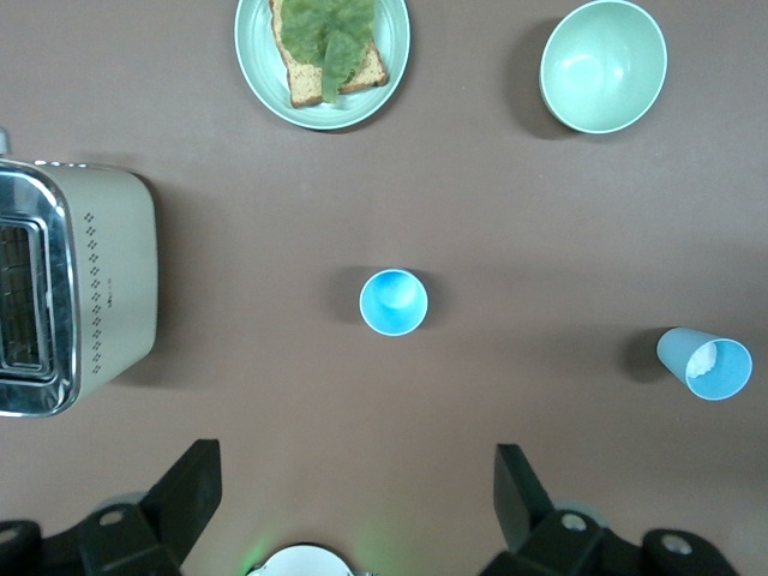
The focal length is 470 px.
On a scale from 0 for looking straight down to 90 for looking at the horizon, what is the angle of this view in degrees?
12 deg.

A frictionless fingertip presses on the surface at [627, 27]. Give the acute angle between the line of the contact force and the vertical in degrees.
44 deg.

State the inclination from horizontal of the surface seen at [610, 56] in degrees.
17 deg.

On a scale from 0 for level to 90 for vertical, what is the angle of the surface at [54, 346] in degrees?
5 deg.

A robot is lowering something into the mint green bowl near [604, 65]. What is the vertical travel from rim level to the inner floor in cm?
3cm.

